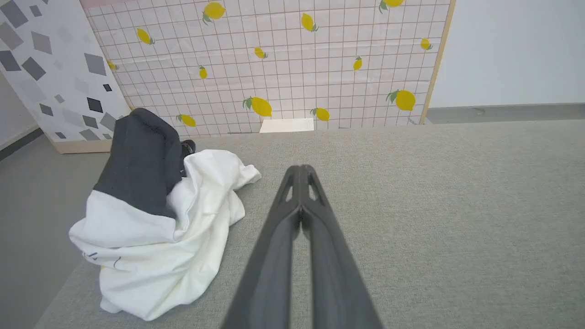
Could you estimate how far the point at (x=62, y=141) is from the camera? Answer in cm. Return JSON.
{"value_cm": 112.2}
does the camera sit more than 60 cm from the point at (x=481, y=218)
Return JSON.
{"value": false}
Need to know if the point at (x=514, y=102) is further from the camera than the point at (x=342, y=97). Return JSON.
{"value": true}
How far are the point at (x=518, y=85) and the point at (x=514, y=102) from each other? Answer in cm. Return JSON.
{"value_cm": 8.9}
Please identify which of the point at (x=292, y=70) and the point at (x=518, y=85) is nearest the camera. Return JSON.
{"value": "point at (x=292, y=70)"}
